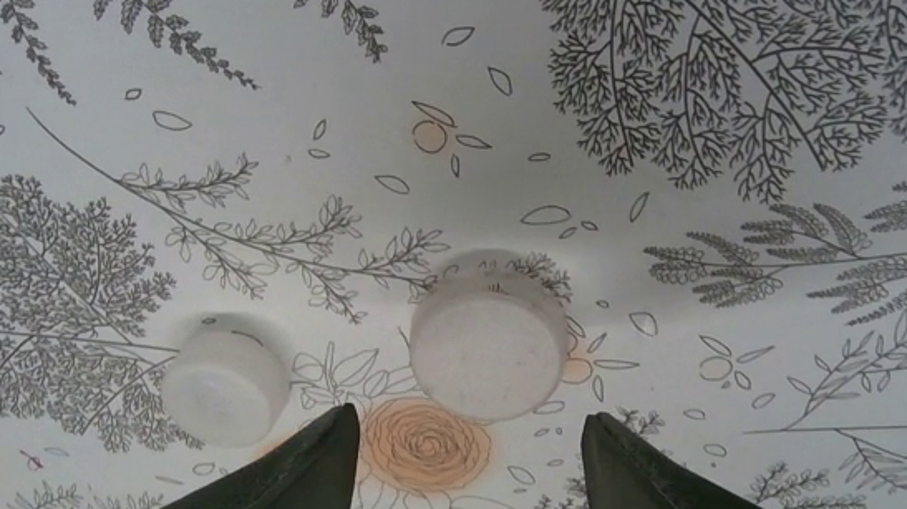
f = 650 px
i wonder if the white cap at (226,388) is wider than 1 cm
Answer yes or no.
yes
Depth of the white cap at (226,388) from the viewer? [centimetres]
about 17.1 cm
